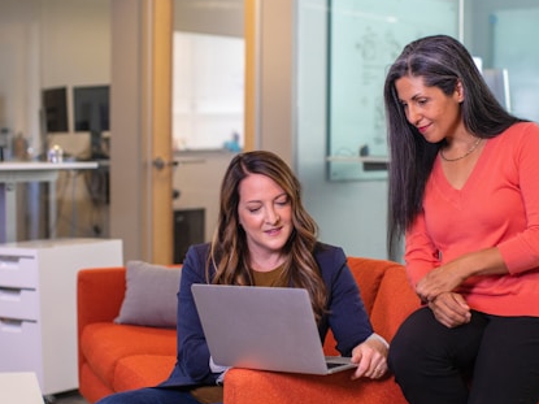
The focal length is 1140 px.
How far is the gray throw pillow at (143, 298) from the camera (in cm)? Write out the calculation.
Endpoints: (151, 263), (144, 326)
True size ≈ 23.9 cm
Size in the image = sqrt((151 - 144)^2 + (326 - 263)^2) = 63 px
Depth = focal length * true size / size in the image = 1140 * 23.9 / 63 = 432.5 cm
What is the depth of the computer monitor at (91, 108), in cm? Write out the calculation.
Endpoints: (91, 85), (91, 131)
True size ≈ 28.8 cm
Size in the image = 131 - 85 = 46 px
Depth = focal length * true size / size in the image = 1140 * 28.8 / 46 = 713.7 cm
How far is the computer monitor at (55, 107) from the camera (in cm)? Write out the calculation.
Endpoints: (54, 87), (56, 133)
True size ≈ 29.7 cm
Size in the image = sqrt((56 - 54)^2 + (133 - 87)^2) = 46 px
Depth = focal length * true size / size in the image = 1140 * 29.7 / 46 = 736.0 cm
